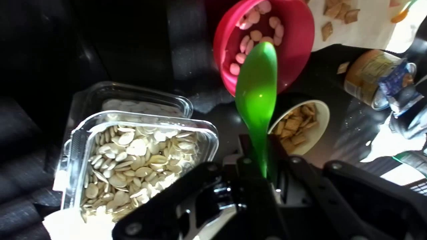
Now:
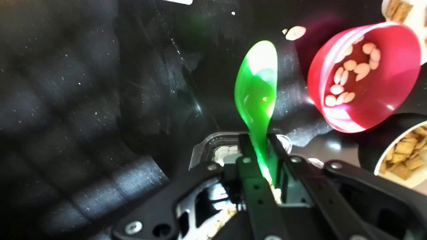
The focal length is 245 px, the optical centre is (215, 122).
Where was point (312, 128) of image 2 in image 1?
[215, 94]
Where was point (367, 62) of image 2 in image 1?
[272, 36]
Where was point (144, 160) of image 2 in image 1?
[3, 102]
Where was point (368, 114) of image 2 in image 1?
hidden
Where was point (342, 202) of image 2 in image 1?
on the gripper
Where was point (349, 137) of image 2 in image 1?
hidden
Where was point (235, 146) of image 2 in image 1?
[129, 101]
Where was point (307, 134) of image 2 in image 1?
[209, 101]
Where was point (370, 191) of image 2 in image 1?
on the gripper
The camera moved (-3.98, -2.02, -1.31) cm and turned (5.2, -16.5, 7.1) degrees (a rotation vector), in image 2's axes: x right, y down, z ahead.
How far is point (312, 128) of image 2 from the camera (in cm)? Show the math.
Match in image 1: (215, 94)
Lens distortion: small
With the camera's turn undone = (215, 94) rotated by (-5.2, 16.5, -7.1) degrees = (285, 111)
Shift in x = 285 - 312 = -27 px
Pixels from centre = 285 - 215 = 70 px
Depth = (focal length * move right - pixels from centre * move ahead) / shift = (245 * (-3.98) - 70 * (-1.31)) / (-27) = (-975.1 - (-91.7)) / (-27) = -883.4 / (-27) = 32.7 cm
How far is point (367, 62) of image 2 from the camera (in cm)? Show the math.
Match in image 1: (272, 36)
Lens distortion: small
With the camera's turn undone = (272, 36) rotated by (-5.2, 16.5, -7.1) degrees = (340, 41)
Shift in x = 340 - 367 = -27 px
Pixels from centre = 340 - 215 = 125 px
Depth = (focal length * move right - pixels from centre * move ahead) / shift = (245 * (-3.98) - 125 * (-1.31)) / (-27) = (-975.1 - (-163.75)) / (-27) = -811.35 / (-27) = 30.1 cm
